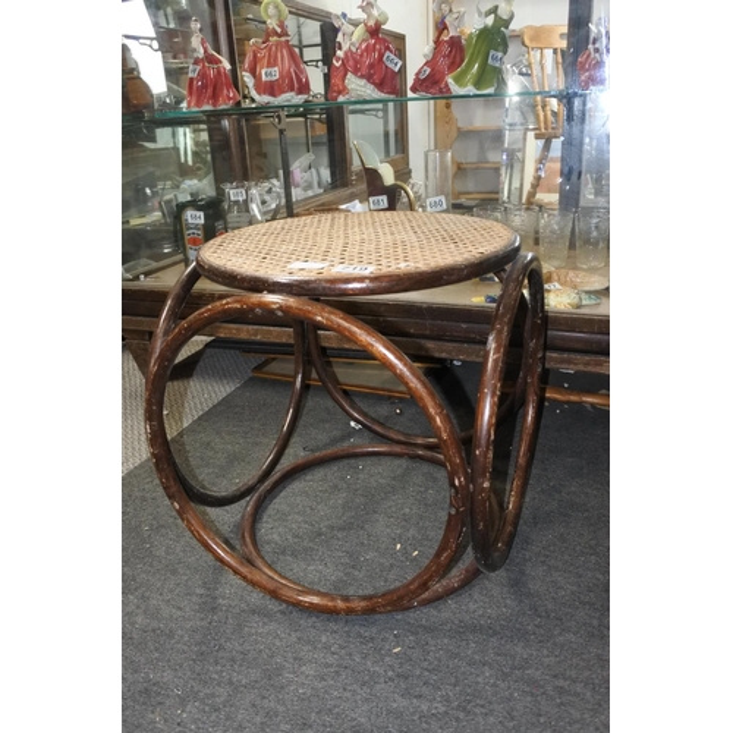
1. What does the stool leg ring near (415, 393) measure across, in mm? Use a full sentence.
The real width of the stool leg ring near (415, 393) is roughly 454 millimeters.
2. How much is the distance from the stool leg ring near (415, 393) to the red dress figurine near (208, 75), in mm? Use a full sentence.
The distance separating the stool leg ring near (415, 393) and the red dress figurine near (208, 75) is roughly 1032 millimeters.
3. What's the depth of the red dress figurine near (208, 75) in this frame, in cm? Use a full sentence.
The red dress figurine near (208, 75) sits 192.4 centimeters from the camera.
